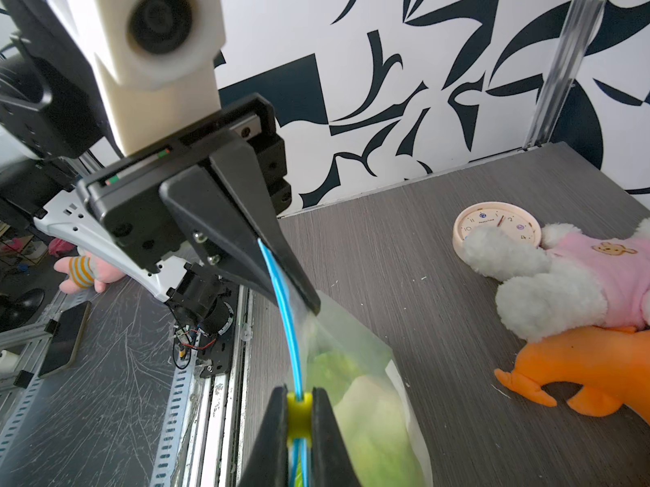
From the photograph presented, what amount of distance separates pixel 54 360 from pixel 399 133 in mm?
899

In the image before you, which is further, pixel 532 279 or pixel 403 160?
pixel 403 160

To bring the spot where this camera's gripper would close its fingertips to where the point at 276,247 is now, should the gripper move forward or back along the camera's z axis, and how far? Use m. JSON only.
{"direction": "forward", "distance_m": 0.025}

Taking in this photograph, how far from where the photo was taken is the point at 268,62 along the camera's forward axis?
0.514m

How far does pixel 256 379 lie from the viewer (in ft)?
1.503

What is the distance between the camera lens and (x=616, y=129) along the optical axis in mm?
509

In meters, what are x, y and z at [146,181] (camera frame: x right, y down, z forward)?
(-0.079, -0.026, 0.115)

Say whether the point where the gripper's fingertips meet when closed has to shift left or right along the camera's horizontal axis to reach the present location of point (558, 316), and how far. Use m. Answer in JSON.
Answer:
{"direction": "right", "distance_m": 0.254}

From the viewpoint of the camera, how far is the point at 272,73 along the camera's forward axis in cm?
52.8

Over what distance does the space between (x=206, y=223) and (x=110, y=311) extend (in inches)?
27.96

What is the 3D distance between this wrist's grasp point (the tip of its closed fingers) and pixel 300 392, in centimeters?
0.8

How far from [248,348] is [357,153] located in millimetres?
473

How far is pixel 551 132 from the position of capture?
638 millimetres

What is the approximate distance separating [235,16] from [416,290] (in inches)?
21.31

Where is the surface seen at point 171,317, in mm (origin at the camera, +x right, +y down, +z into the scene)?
(-334, 149, 570)

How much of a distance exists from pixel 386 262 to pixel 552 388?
0.277 metres

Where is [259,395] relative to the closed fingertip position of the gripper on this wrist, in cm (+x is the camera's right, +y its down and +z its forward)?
(-10.2, 18.3, 34.6)

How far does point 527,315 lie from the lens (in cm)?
31.5

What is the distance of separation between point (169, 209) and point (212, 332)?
44.3 cm

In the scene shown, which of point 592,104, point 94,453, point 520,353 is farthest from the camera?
point 592,104

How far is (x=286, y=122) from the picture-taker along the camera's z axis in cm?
59.6

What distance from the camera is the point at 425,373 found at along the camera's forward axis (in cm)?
40.7

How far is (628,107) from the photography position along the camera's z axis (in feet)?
1.590

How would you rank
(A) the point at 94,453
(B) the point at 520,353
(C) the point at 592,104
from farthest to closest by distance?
(C) the point at 592,104 > (A) the point at 94,453 > (B) the point at 520,353

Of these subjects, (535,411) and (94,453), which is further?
(94,453)

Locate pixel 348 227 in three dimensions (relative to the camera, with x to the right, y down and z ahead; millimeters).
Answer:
(49, -33, 614)
